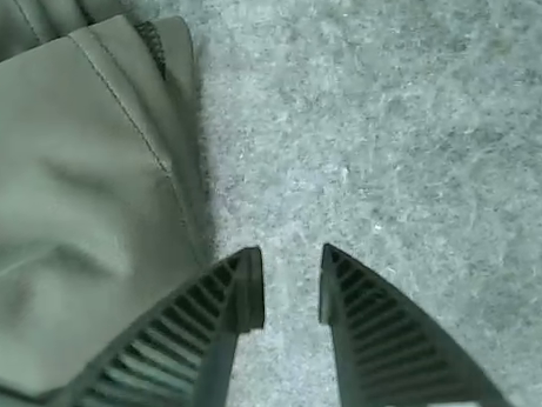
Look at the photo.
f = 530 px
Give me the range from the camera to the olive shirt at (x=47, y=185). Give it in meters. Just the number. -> 0.183
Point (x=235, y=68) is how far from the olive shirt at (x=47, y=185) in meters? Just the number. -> 0.082
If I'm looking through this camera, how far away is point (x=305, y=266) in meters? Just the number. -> 0.238
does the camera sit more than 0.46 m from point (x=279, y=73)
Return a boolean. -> false
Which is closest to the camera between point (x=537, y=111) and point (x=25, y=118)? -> point (x=25, y=118)
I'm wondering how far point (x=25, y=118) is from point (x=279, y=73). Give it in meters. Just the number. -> 0.093
